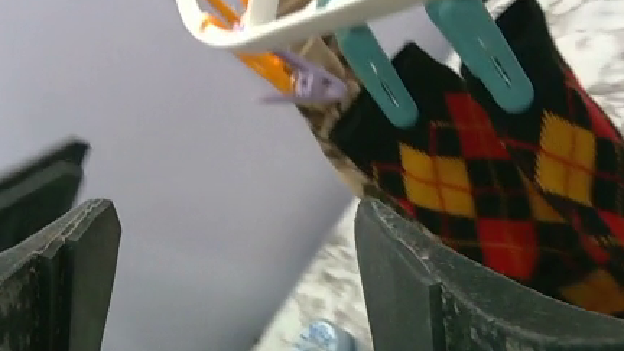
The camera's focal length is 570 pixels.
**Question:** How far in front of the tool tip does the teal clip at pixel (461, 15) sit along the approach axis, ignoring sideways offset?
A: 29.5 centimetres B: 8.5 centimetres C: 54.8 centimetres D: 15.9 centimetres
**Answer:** B

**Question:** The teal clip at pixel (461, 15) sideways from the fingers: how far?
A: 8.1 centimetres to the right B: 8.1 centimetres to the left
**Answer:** A

